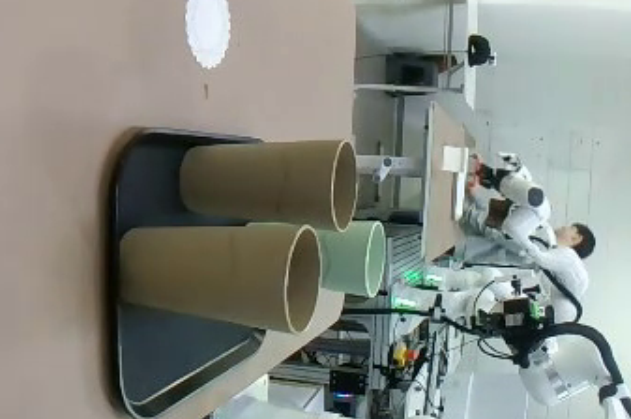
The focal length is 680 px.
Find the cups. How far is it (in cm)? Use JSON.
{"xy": [268, 184], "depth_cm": 59.7}
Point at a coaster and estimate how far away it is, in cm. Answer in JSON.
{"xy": [210, 21], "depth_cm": 65.5}
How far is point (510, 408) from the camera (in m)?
2.636
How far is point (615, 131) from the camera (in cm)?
531.9
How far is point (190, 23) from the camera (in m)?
0.615
